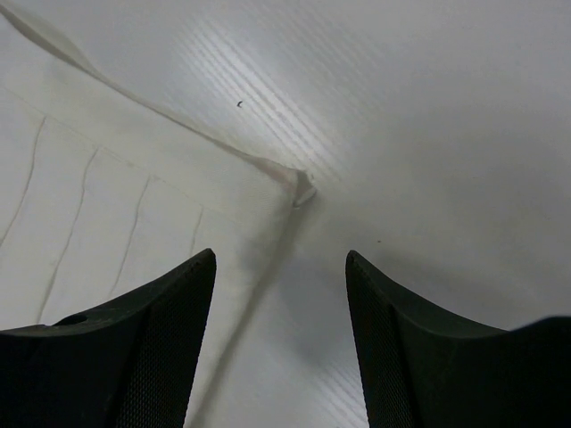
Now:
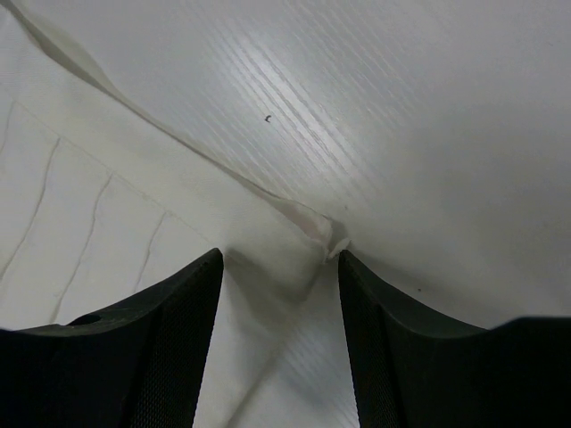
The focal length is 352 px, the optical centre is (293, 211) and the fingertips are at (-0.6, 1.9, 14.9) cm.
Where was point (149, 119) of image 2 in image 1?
[131, 96]
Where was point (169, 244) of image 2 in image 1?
[156, 208]
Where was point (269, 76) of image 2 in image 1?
[238, 67]
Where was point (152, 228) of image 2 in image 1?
[139, 194]
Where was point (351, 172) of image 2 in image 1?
[315, 146]
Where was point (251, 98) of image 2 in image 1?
[223, 87]
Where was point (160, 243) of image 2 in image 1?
[147, 206]
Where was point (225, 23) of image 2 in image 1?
[196, 22]
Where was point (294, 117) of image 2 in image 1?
[262, 101]
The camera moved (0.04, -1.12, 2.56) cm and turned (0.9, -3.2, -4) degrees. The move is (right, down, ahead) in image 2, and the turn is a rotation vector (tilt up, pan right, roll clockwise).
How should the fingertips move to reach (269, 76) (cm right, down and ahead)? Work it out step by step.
In image 1: (238, 67)
Lens distortion: small
With the camera's turn undone = (238, 67) rotated by (-0.9, 3.2, 4) degrees = (268, 72)
Shift in y = 72 − 76 = -4 px, too small to triangulate
Depth ≈ 15.0 cm
Right of the camera = (x − centre x) × depth ÷ focal length = (269 − 293) × 15.0 ÷ 352 = -1.0 cm
Down from the camera = (y − centre y) × depth ÷ focal length = (76 − 211) × 15.0 ÷ 352 = -5.8 cm
Offset = (right, down, depth) − fingertips = (-1.0, -5.8, 15.0) − (-0.6, 1.9, 14.9) = (-0.4, -7.7, 0.1) cm
Between the fingers? no
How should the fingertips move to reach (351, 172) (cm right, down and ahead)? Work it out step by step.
In image 1: (315, 146)
Lens distortion: small
With the camera's turn undone = (315, 146) rotated by (-0.9, 3.2, 4) degrees = (339, 154)
Shift in y = 154 − 172 = -18 px
Pixels from centre = 154 − 211 = -57 px
Depth = (focal length × move down − pixels from centre × move ahead) ÷ shift = (352 × (-1.12) − (-57) × 2.56) ÷ (-18) = (-394.24 − (-145.92)) ÷ (-18) = -248.32 ÷ (-18) = 13.8 cm
Right of the camera = (x − centre x) × depth ÷ focal length = (351 − 293) × 13.8 ÷ 352 = 2.3 cm
Down from the camera = (y − centre y) × depth ÷ focal length = (172 − 211) × 13.8 ÷ 352 = -1.5 cm
Offset = (right, down, depth) − fingertips = (2.3, -1.5, 13.8) − (-0.6, 1.9, 14.9) = (2.9, -3.4, -1.1) cm
Between the fingers? no
